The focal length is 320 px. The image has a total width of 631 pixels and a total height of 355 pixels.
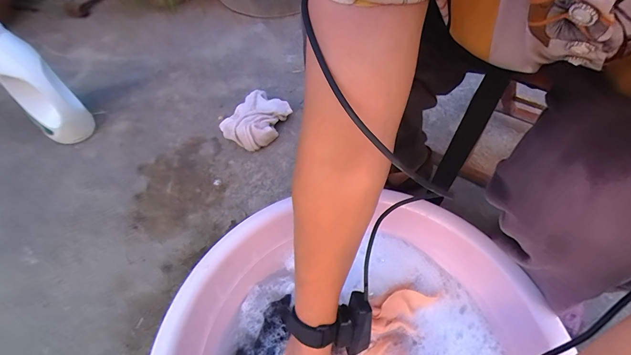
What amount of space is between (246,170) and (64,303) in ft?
1.398

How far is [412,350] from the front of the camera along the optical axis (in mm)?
410

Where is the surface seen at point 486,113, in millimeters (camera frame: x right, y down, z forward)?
(216, -80, 398)

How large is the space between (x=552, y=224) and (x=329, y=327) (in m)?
0.235

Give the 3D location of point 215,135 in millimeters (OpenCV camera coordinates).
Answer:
(-274, -114, 864)

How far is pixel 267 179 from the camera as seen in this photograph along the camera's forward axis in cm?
75.5

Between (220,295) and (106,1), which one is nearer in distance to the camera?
(220,295)

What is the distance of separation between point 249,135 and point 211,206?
196mm

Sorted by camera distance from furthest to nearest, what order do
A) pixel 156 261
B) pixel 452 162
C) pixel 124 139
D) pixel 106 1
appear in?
1. pixel 106 1
2. pixel 124 139
3. pixel 156 261
4. pixel 452 162

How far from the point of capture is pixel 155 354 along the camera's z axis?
1.162 feet

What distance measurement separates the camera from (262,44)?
1192 mm

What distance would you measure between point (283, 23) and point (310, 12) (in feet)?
3.839

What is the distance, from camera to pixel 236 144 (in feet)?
2.700

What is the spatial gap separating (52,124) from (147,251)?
0.439 metres

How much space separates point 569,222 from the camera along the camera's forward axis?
21.2 cm

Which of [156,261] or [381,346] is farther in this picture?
[156,261]

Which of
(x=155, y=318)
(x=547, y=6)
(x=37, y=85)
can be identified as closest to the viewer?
(x=547, y=6)

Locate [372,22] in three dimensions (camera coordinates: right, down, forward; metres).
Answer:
(0.038, -0.105, 0.213)

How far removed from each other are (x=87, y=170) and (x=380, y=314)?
765 millimetres

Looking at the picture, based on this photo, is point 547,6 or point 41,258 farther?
point 41,258

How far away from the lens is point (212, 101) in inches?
37.62

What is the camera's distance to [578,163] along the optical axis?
0.214m

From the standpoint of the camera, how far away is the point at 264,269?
1.625ft
